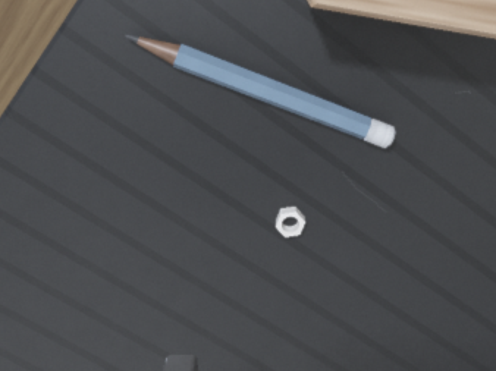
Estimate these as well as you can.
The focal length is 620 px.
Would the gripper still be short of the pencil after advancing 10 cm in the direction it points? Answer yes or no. No.
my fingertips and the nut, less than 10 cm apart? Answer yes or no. Yes.
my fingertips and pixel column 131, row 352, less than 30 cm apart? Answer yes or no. Yes.
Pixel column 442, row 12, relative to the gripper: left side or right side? right
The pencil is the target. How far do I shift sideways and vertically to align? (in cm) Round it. 2 left, then 5 up
